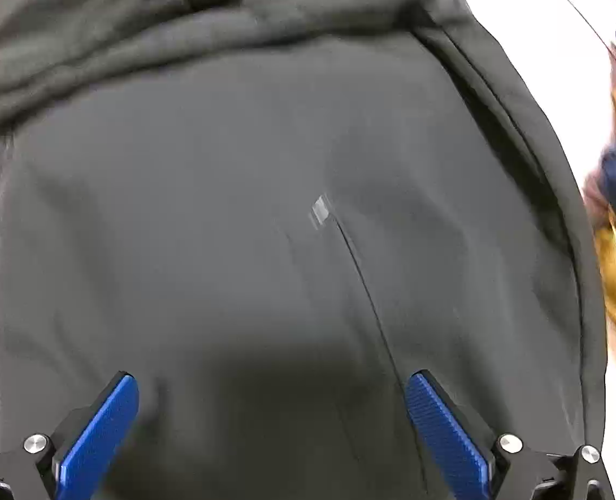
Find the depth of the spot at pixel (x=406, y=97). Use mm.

177 millimetres

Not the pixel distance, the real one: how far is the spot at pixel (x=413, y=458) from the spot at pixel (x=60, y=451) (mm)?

133 millimetres

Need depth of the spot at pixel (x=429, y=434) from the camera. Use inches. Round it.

4 inches

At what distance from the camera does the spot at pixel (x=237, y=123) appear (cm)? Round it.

16 centimetres

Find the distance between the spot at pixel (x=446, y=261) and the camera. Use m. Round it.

0.15 metres

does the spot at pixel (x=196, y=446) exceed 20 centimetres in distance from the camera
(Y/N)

N

